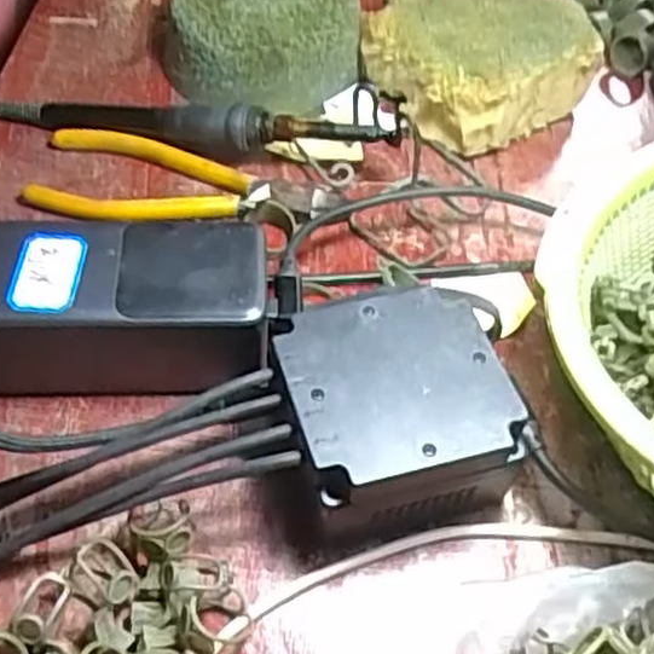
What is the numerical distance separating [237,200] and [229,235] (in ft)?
0.23

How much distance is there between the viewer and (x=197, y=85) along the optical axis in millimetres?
458

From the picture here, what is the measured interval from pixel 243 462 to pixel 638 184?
0.644 feet

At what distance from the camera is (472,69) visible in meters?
0.44

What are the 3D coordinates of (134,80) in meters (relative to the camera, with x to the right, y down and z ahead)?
(-0.108, -0.139, 0.478)

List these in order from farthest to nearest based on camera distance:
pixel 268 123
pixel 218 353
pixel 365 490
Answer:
1. pixel 268 123
2. pixel 218 353
3. pixel 365 490

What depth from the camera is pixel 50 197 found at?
405 millimetres

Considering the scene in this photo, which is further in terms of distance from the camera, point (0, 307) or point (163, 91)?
point (163, 91)

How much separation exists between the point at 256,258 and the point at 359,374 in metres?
0.06

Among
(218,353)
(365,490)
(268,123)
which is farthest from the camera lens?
(268,123)

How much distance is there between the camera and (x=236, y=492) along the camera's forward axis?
325 millimetres

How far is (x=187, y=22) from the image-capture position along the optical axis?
17.46 inches

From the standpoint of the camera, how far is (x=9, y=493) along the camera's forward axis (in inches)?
11.56

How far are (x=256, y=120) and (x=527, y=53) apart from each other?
0.15 metres

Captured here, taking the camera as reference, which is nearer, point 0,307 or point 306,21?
point 0,307

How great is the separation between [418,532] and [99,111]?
26.5 centimetres

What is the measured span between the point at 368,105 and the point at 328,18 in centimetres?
6.5

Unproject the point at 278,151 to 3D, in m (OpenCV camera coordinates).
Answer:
(-0.025, -0.089, 0.434)

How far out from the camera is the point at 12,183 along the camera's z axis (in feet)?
1.37

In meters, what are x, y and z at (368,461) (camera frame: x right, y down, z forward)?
(0.014, 0.044, 0.283)

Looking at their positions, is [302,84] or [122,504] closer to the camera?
[122,504]

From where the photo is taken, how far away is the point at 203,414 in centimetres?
30.2

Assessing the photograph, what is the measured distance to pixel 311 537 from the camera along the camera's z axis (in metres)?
0.31
